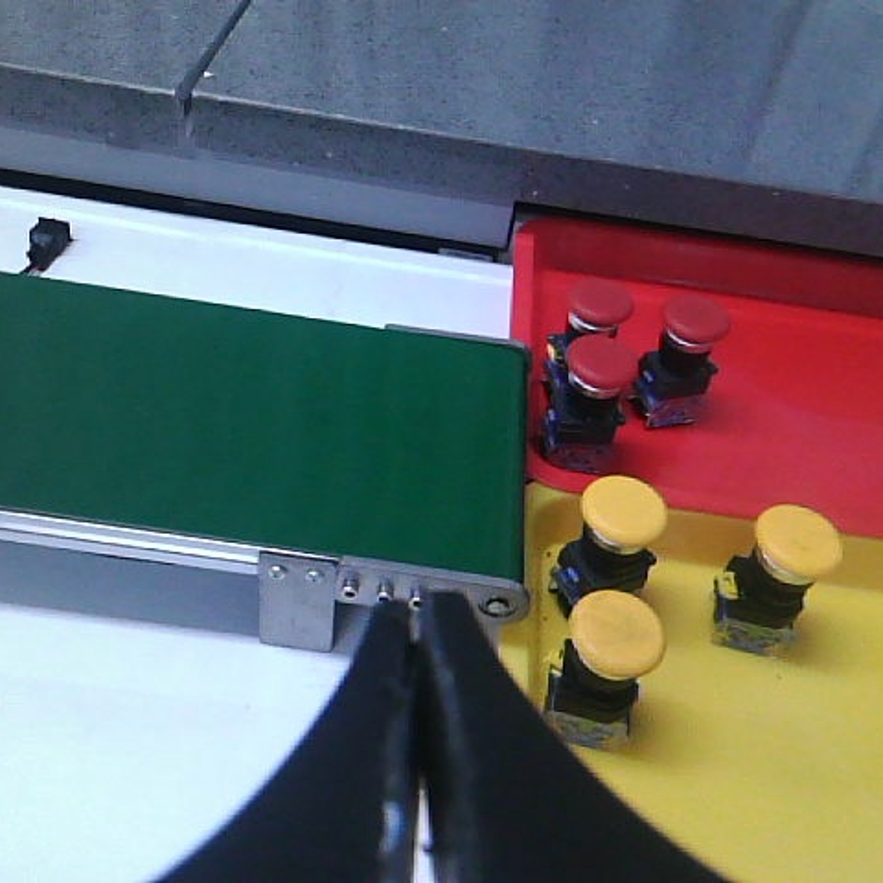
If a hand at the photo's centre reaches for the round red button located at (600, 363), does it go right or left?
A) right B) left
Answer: A
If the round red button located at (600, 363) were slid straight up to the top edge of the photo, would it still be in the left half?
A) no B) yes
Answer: A
